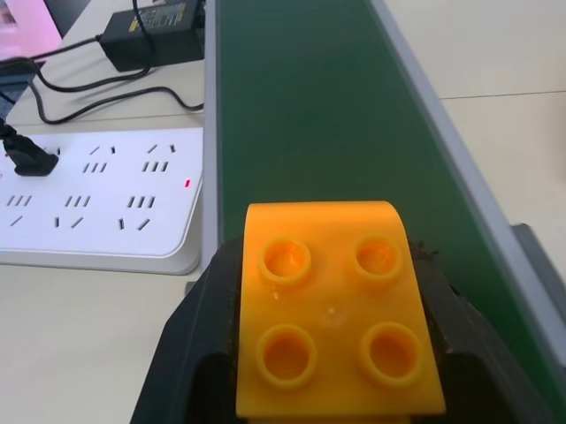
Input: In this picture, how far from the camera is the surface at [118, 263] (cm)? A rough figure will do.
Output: 19 centimetres.
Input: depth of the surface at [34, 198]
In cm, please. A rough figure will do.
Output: 22 centimetres.
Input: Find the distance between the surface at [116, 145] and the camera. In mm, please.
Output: 234 millimetres.
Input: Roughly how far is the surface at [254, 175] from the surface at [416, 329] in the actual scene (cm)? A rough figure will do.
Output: 9 centimetres.
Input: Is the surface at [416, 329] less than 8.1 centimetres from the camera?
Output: Yes.
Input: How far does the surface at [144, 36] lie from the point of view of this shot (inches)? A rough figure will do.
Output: 12 inches.
